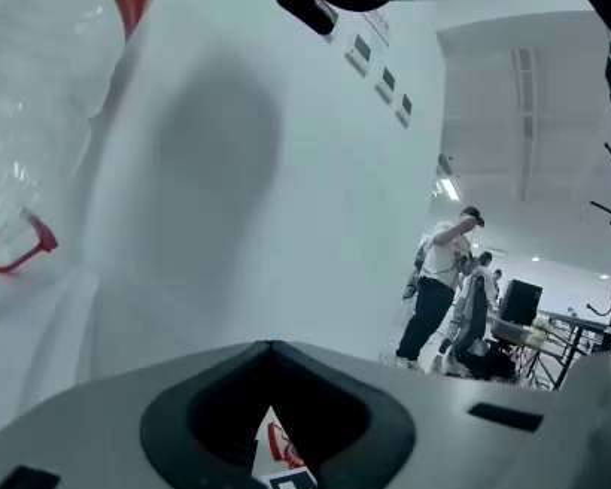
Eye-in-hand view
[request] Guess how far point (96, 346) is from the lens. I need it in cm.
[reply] 23.9 centimetres
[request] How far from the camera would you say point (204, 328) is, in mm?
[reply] 361 millimetres
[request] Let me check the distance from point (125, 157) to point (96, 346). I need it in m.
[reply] 0.291 metres
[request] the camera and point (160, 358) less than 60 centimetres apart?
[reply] yes
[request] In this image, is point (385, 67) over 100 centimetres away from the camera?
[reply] no
